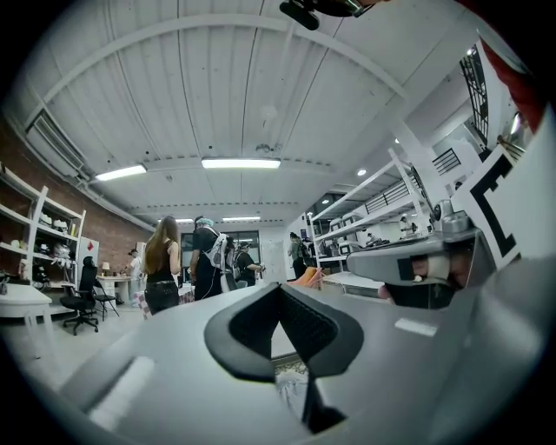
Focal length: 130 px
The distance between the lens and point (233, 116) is five feet.
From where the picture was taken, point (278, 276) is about seventeen feet away.
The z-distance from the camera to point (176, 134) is five feet.
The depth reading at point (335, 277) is seven feet.
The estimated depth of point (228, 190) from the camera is eleven feet.
